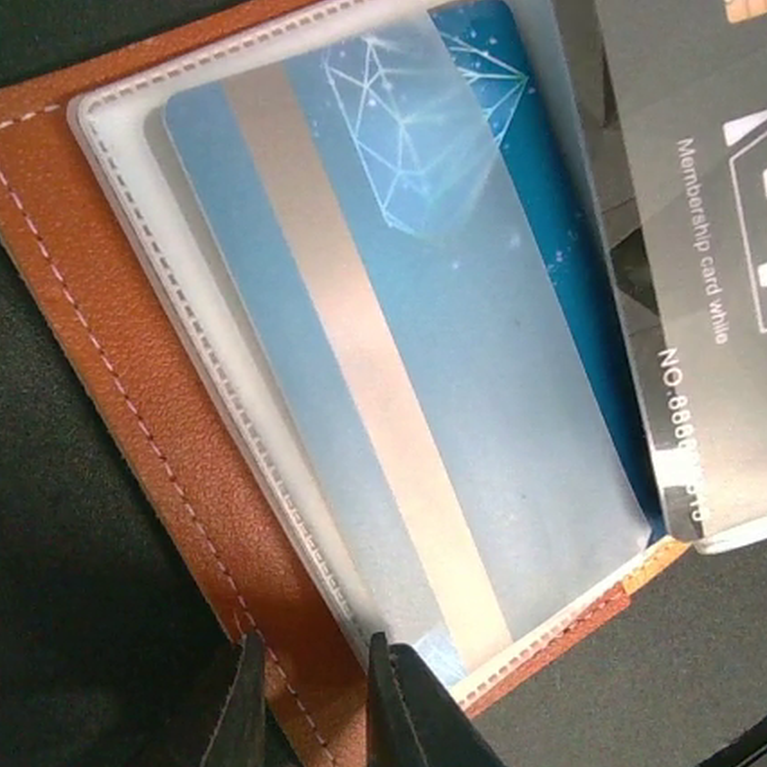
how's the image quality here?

a bit soft and grainy, with some glare

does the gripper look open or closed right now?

it looks at least partly open, with a gap between the two dark finger tips.

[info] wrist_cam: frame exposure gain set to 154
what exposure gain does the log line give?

the log gives an exposure gain of 154.

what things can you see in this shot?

there's a brown leather-look card holder with clear sleeves, a blue card with a pale stripe, a grey membership card, and two dark gripper fingers.

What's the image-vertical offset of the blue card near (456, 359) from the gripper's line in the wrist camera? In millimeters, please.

Nudge it 38mm up.

